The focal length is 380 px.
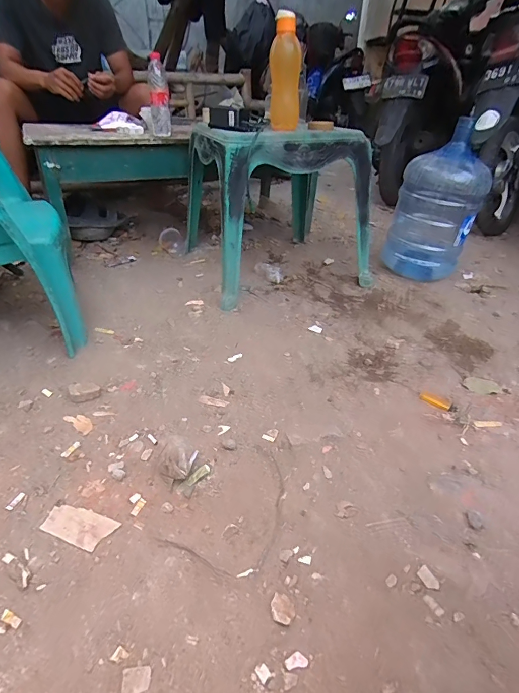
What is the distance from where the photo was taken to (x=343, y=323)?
1.086 m

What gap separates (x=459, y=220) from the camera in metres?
1.186

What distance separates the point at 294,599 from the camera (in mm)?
503

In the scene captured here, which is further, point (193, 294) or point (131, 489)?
point (193, 294)

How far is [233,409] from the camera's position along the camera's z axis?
2.556 ft

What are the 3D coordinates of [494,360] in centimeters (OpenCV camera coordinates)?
(58.0, 3.4, 94.2)

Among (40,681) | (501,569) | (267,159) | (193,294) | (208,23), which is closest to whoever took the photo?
(40,681)

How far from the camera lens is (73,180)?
3.871 ft

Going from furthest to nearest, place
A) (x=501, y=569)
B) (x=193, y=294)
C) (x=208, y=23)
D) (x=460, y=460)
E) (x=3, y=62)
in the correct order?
1. (x=208, y=23)
2. (x=3, y=62)
3. (x=193, y=294)
4. (x=460, y=460)
5. (x=501, y=569)

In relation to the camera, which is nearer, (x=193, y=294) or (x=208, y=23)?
(x=193, y=294)

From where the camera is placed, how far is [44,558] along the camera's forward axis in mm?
528

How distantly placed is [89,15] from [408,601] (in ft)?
6.503

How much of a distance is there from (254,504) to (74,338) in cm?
57.8

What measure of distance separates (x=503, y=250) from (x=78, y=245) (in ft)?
5.484

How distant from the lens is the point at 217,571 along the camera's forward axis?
0.527 metres

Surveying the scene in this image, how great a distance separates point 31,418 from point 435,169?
1241mm

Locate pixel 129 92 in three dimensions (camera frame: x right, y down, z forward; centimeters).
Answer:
(-52.6, -102.9, 154.5)

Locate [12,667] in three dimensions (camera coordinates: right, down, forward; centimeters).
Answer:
(-28.1, 36.5, 43.3)

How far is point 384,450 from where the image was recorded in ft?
2.335

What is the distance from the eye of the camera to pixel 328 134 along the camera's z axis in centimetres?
100.8

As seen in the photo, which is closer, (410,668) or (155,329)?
(410,668)

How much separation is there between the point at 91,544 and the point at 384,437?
0.531 meters

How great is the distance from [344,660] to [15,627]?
1.308ft
